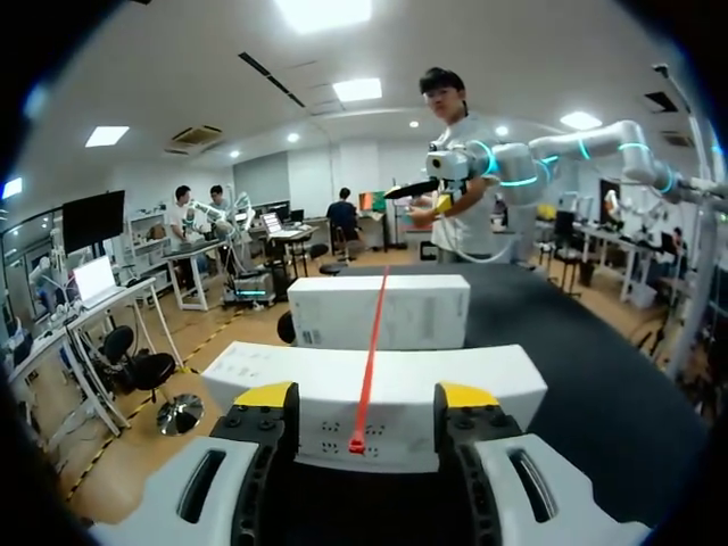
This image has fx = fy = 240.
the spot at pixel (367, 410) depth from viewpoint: 0.15 meters.
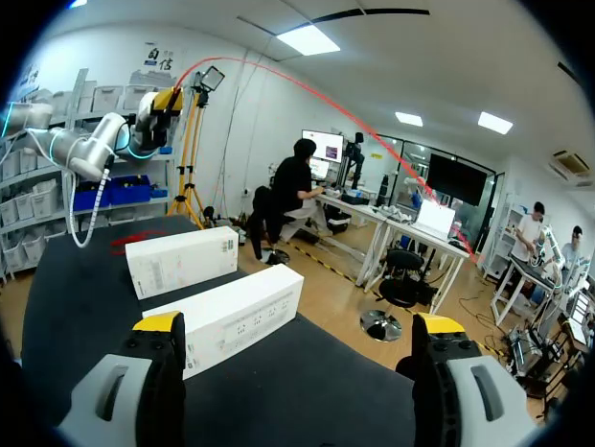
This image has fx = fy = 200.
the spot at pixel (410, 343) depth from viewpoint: 1.20 meters.
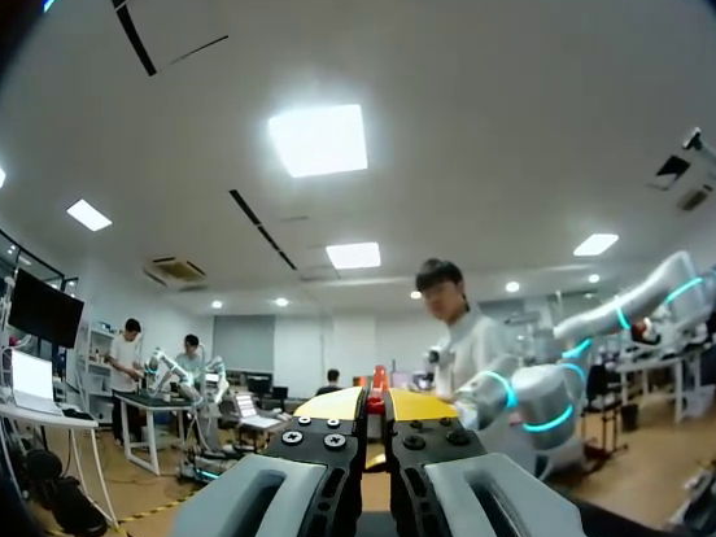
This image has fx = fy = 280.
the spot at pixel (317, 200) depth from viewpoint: 2.37 meters.
